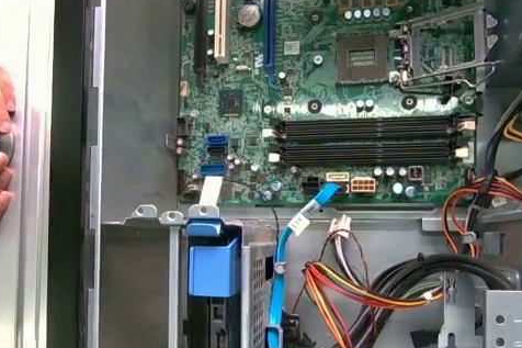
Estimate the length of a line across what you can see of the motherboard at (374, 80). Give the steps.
Actual span: about 24.7 cm
Endpoints: (181, 80), (480, 80)
Span in pixels = 480 - 181 = 299 px
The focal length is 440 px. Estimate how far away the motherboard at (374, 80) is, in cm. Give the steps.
Distance from the camera = focal length * actual span / span in pixels = 440 * 24.7 / 299 = 36.3 cm
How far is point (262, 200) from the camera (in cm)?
37.1
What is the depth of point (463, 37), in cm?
33.9
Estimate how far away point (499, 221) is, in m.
0.269
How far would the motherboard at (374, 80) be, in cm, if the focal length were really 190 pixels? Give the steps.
Distance from the camera = focal length * actual span / span in pixels = 190 * 24.7 / 299 = 15.7 cm
